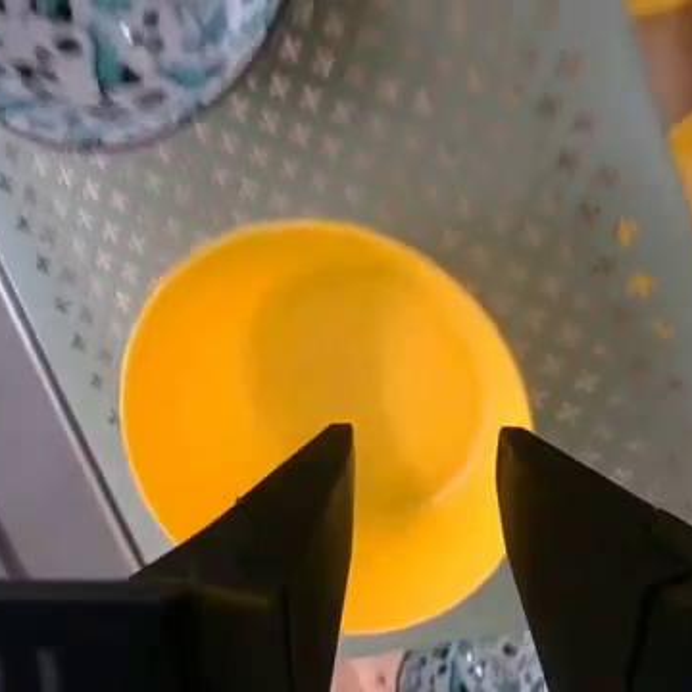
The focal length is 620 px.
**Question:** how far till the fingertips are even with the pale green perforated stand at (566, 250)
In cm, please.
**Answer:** Close to 8.4 centimetres.

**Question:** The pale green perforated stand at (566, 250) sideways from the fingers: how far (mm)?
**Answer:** 44 millimetres to the right to line up with the pale green perforated stand at (566, 250).

